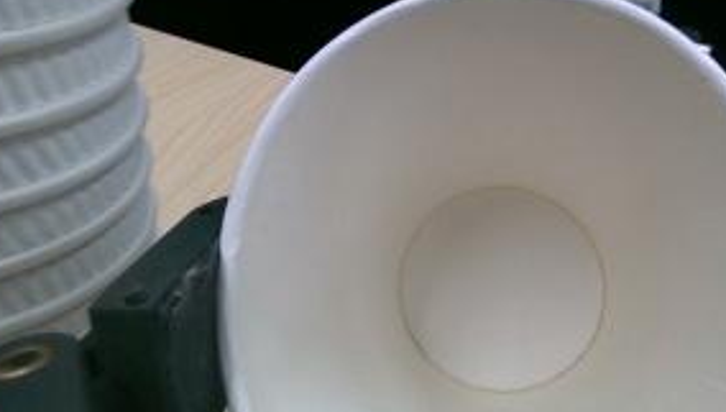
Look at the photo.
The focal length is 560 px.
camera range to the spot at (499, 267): 12.8 centimeters.
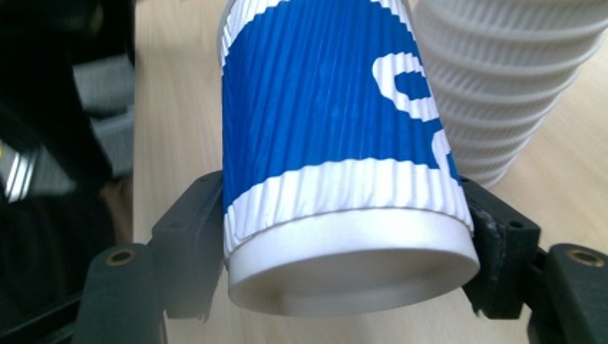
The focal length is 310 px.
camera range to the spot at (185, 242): 6.3 centimeters.
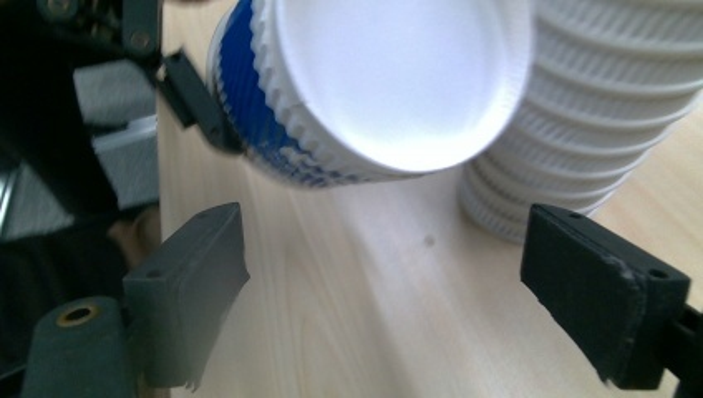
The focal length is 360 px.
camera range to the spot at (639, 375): 6.7 centimeters.
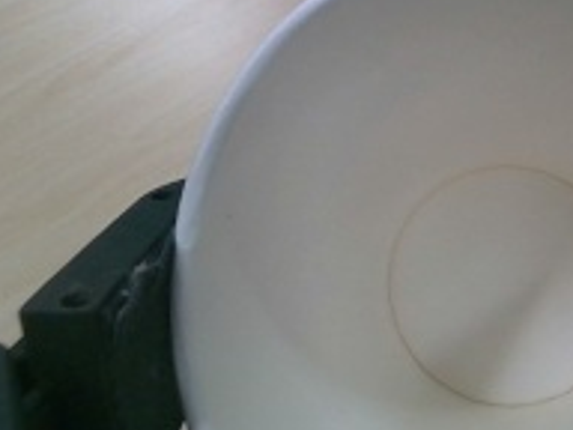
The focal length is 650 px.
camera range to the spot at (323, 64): 8.6 centimeters.
